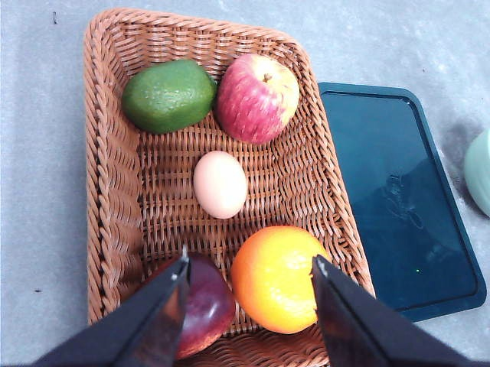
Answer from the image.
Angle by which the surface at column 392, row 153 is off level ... 0 deg
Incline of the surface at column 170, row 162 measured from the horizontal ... 4 deg
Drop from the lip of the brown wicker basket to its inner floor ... 54 mm
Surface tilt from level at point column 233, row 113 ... 81 deg
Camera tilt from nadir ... 29 deg
